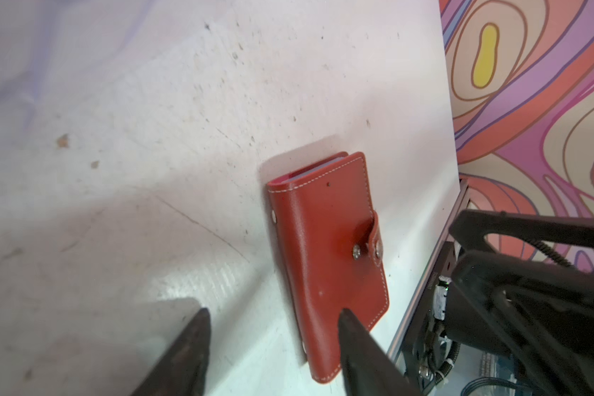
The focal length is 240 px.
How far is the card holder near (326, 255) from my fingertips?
4.4cm
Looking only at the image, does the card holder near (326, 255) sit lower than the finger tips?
no
